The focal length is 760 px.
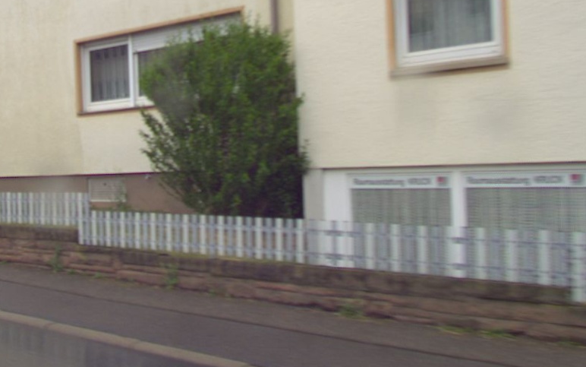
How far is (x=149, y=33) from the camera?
12799mm

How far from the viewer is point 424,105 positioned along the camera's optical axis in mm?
9323

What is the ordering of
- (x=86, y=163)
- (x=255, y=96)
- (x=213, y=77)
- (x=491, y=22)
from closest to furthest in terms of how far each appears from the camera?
(x=491, y=22) < (x=255, y=96) < (x=213, y=77) < (x=86, y=163)

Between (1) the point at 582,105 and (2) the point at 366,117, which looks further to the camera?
(2) the point at 366,117

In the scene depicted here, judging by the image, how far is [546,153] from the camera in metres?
8.69

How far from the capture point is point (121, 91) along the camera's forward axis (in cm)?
1376

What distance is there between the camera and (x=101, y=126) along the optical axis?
1327 centimetres

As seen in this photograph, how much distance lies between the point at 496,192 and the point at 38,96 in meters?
8.87

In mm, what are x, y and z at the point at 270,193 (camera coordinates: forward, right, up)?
(10629, -325, -137)

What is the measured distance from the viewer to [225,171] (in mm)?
10128

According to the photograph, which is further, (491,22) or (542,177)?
(491,22)

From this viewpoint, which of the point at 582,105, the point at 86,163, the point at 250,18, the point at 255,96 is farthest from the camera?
the point at 86,163

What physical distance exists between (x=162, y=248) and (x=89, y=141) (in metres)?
6.11

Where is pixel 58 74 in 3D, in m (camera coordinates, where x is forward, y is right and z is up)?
(13.82, -4.44, 2.01)

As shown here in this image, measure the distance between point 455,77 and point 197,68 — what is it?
3.24 m

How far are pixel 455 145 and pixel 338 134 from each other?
4.66ft

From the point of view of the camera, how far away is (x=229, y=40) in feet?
34.6

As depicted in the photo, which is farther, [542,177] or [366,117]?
[366,117]

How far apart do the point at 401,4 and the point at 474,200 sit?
239 centimetres

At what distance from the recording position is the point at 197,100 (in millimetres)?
10071

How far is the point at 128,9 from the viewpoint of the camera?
12799mm

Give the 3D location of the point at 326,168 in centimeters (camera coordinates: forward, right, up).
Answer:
(1007, 40, 20)

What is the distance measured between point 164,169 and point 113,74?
4.02m
